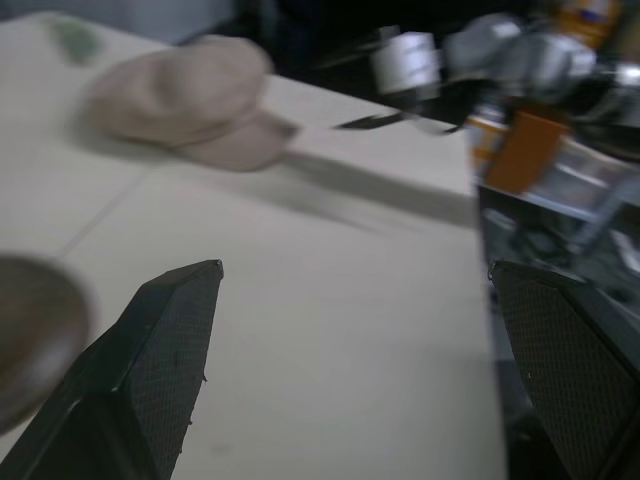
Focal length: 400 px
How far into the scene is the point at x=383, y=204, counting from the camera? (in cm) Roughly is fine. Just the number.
48
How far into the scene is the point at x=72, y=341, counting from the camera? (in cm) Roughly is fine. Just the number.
28
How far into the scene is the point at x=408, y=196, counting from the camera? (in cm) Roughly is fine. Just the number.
50
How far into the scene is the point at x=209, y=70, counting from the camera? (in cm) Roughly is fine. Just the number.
46
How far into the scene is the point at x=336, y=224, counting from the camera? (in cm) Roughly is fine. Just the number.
44
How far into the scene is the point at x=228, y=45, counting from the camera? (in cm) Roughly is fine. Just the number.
51
